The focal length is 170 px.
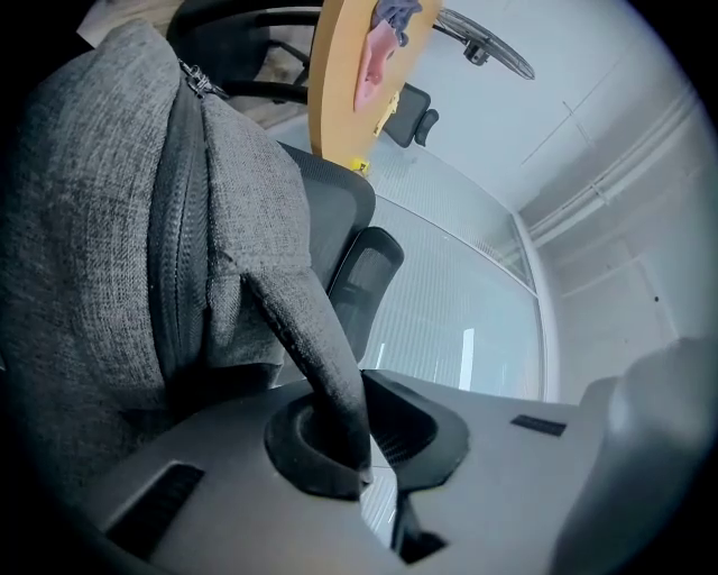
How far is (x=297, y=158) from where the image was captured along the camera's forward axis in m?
0.24

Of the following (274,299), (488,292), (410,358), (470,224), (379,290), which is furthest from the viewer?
(470,224)

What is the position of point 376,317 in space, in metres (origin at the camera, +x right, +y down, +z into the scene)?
(0.057, 0.108, 0.573)

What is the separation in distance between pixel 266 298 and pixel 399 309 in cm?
57.9

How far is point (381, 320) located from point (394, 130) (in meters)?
1.35

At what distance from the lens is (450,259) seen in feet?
2.59

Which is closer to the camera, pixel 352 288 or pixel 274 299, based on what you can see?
pixel 274 299

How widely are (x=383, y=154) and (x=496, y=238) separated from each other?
1.04 meters

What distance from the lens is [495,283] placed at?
855mm

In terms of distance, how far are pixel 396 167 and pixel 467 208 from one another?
1.964 feet

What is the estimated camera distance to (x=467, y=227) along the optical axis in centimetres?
95.9

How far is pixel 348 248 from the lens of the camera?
0.38 m

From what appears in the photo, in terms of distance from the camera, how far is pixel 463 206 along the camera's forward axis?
1063 millimetres

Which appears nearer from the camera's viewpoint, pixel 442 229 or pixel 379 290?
pixel 379 290

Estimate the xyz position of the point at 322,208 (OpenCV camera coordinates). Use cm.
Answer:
(-7.3, -15.3, 31.3)

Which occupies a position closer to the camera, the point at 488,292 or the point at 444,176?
the point at 488,292

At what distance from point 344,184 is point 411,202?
666 mm

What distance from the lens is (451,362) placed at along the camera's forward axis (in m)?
0.60

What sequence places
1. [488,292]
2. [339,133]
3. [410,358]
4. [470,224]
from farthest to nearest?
[470,224]
[488,292]
[410,358]
[339,133]

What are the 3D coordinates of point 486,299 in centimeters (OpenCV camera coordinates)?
(67.5, 7.2, 78.2)

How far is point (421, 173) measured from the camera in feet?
3.40

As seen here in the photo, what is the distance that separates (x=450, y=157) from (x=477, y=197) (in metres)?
0.47

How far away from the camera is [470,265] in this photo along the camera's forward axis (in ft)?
2.72
